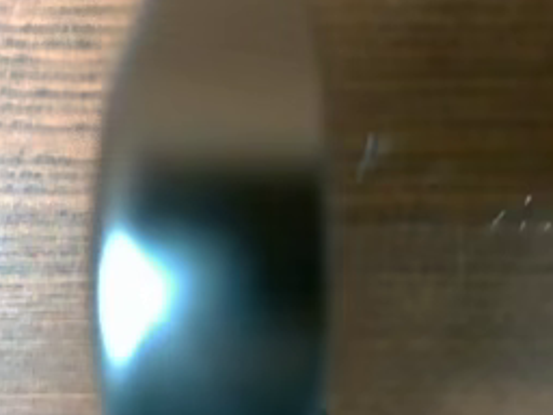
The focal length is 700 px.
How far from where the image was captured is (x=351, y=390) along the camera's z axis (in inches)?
5.71

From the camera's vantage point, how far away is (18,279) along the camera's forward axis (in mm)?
129

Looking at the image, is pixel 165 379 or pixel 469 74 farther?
pixel 469 74

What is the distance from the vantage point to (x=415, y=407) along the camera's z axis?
0.148m

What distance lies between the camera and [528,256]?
5.03 inches

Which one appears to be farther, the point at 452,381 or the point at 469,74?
the point at 452,381

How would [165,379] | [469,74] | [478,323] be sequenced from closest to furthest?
[165,379]
[469,74]
[478,323]

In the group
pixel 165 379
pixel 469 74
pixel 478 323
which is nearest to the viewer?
pixel 165 379

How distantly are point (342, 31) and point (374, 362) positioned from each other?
0.223 feet

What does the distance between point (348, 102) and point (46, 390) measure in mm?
87

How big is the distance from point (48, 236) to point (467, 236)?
7.4 centimetres

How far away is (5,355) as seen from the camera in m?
0.139

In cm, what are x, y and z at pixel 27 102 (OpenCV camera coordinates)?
(-4.0, -1.7, 11.0)

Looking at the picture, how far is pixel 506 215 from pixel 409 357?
0.117ft

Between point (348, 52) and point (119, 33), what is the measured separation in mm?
35

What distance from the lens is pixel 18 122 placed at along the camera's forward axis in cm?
11.2

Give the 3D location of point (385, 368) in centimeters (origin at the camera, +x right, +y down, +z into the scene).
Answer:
(2.1, 3.2, 14.2)

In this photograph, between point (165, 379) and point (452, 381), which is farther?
point (452, 381)

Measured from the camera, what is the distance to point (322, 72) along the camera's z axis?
10.8 cm

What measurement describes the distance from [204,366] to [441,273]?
0.093 metres

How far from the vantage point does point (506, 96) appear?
111mm

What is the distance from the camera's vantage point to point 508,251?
12.7 centimetres

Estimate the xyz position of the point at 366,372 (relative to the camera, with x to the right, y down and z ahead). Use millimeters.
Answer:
(18, 33, 143)
